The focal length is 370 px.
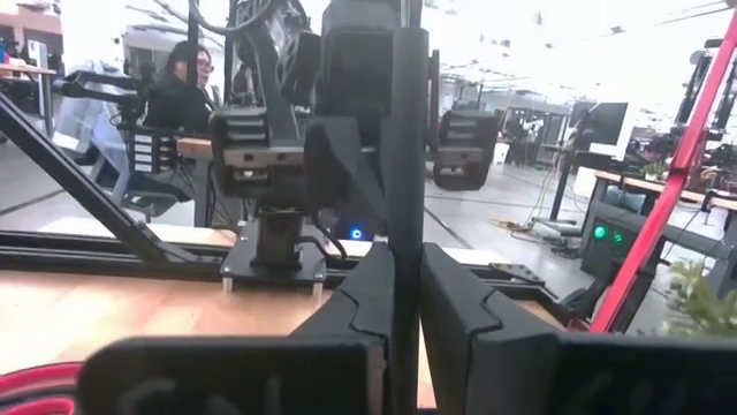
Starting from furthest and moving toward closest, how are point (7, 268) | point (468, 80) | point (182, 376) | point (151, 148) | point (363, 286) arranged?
1. point (468, 80)
2. point (151, 148)
3. point (7, 268)
4. point (363, 286)
5. point (182, 376)

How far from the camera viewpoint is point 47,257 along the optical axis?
0.42 metres

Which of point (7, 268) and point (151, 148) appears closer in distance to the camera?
point (7, 268)

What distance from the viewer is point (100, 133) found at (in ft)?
5.56

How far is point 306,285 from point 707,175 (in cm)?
359.9

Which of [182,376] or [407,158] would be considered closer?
[182,376]

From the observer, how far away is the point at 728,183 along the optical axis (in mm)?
2769

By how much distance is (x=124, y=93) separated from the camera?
5.014 ft

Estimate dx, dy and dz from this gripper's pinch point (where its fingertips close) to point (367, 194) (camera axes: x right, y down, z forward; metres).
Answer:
(-0.011, -0.025, 0.082)

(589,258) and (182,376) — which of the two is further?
(589,258)

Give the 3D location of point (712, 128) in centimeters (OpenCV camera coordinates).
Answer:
(31.3, -7.0, 33.4)

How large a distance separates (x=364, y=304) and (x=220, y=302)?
15.33 inches

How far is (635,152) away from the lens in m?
3.49

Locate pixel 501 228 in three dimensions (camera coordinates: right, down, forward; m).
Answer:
(1.452, 0.245, 4.028)

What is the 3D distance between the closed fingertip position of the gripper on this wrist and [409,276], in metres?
0.009

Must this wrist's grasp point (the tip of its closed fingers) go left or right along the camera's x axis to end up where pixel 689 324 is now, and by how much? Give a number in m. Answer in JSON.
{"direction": "right", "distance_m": 0.136}

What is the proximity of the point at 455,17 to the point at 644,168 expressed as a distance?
9.054 ft

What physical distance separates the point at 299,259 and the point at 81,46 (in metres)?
4.95

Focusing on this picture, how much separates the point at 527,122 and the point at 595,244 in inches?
74.32

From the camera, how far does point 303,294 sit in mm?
456

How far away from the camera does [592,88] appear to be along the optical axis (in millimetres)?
4188

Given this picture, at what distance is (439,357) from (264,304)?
37.2cm

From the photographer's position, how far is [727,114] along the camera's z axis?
34.9 cm

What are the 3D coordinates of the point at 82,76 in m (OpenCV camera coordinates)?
(-1.084, -0.491, 1.392)

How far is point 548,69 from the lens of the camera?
14.352 feet

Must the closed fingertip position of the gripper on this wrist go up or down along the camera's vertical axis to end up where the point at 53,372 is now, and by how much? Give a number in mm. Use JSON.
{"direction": "down", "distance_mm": 104}

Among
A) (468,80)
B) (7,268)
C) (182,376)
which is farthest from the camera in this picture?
(468,80)
